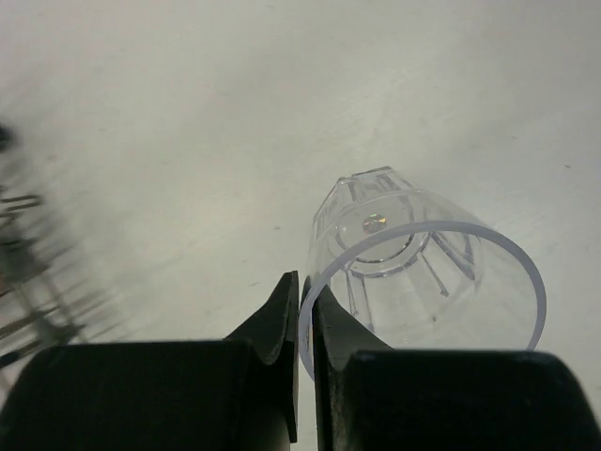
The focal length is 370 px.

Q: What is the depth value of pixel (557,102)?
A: 28.5 centimetres
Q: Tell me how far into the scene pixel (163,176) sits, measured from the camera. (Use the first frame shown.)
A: 36.3 centimetres
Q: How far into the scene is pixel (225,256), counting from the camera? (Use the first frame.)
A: 36.3 centimetres
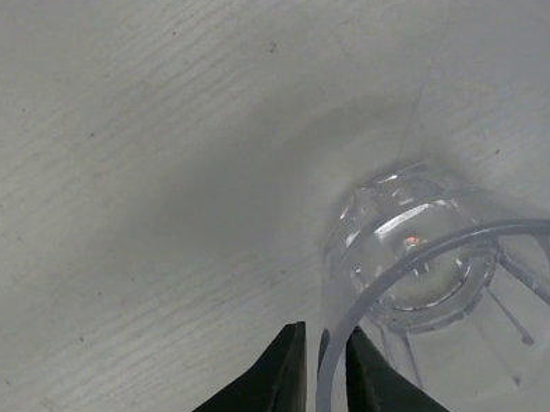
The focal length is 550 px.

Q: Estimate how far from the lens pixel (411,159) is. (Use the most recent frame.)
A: 19.2 centimetres
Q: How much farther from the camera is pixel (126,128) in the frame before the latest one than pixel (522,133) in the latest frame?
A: 17.3 centimetres
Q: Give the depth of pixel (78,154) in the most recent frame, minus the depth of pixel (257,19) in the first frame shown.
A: -12.9 centimetres
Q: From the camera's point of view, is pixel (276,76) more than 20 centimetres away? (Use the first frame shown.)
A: yes
